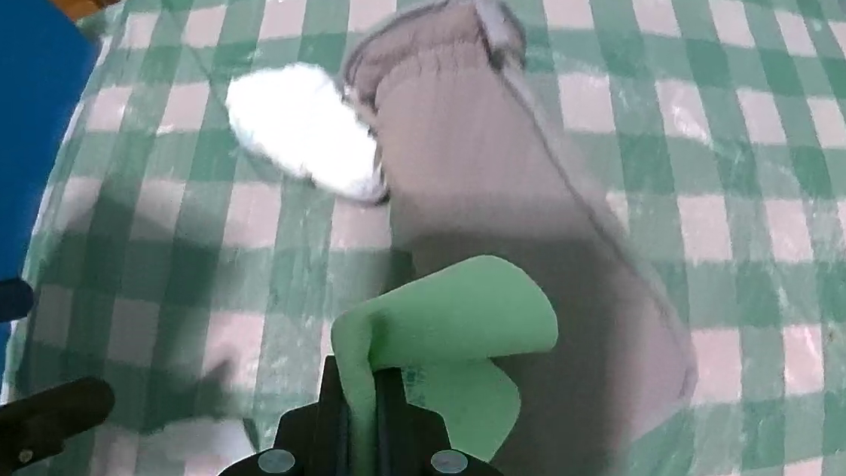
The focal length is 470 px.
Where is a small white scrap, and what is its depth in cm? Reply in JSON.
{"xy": [291, 116], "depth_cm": 20.7}
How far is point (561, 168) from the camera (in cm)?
17.7
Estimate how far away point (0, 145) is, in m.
0.227
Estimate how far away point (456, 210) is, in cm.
17.2
